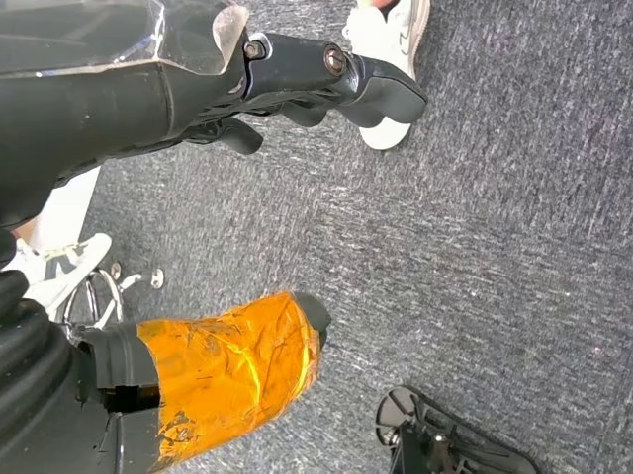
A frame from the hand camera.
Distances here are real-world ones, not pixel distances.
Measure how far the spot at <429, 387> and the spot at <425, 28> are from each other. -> 50 centimetres
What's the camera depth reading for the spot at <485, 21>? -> 56 centimetres
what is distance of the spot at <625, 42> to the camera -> 47 centimetres
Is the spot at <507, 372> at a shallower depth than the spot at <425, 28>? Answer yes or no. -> yes
